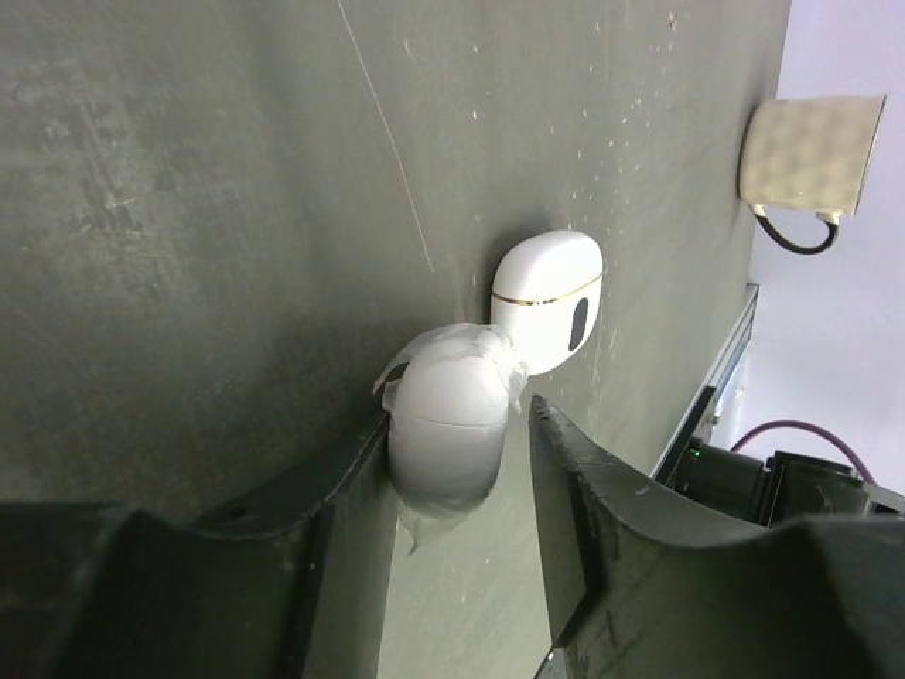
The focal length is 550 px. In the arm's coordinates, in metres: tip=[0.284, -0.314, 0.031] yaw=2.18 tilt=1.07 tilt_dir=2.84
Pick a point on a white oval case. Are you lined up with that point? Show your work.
White oval case: pixel (447, 412)
Where the gripper would land if it went straight down: (411, 396)
Offset right in the image ≈ -0.033 m (measured parallel to the ground, though from here the point appears right of the landing spot)
Offset up in the image ≈ 0.018 m (measured parallel to the ground, though from here the point appears below the landing spot)
Image right, in the arm's axes = (cos(yaw), sin(yaw)) = (cos(2.18), sin(2.18)) = (-0.572, 0.820)
Image up, in the arm's axes = (-sin(yaw), cos(yaw)) = (-0.820, -0.572)
Move = offset right * image right + offset up * image up = -0.033 * (-0.572, 0.820) + 0.018 * (-0.820, -0.572) = (0.004, -0.037) m
Goal = tip + move = (0.284, -0.314) + (0.004, -0.037) = (0.288, -0.351) m
Distance to move = sqrt(0.004^2 + (-0.037)^2) = 0.037 m
Lined up (within 0.02 m)? 0.037 >= 0.02, so no
